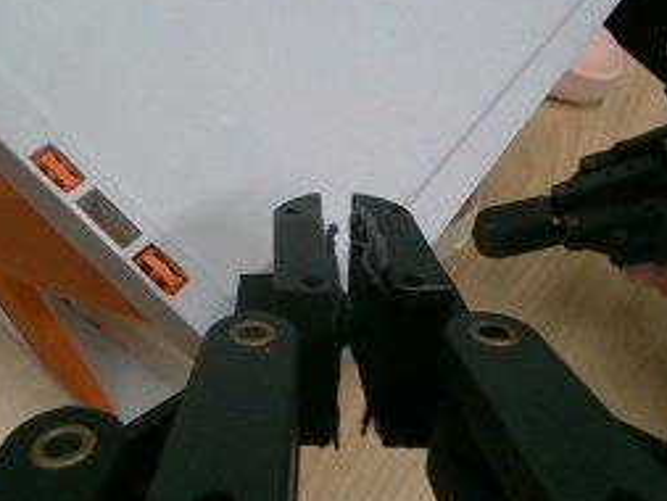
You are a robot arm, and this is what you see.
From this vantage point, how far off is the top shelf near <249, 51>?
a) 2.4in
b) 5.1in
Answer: b
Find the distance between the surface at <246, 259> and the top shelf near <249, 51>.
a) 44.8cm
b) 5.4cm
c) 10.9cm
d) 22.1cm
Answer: b
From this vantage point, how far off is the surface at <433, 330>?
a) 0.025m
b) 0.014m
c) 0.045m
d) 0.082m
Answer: d
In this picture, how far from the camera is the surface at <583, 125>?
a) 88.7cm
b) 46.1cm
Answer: b
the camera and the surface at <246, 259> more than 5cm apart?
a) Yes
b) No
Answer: a
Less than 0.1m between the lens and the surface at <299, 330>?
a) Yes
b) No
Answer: a
